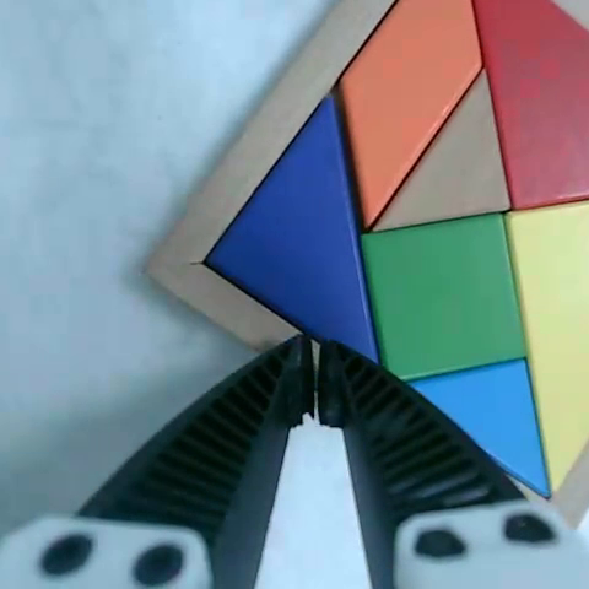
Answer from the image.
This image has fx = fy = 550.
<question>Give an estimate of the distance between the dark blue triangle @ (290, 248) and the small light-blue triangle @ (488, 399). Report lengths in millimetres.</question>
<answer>59 millimetres</answer>
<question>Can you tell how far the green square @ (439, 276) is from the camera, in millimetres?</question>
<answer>131 millimetres</answer>
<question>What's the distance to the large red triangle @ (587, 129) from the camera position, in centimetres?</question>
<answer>13.5 centimetres</answer>
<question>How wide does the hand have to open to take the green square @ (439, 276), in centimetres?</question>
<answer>3.5 centimetres</answer>
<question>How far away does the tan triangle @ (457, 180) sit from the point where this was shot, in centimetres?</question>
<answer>13.0 centimetres</answer>
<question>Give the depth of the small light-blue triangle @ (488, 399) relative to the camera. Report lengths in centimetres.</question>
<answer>13.1 centimetres</answer>
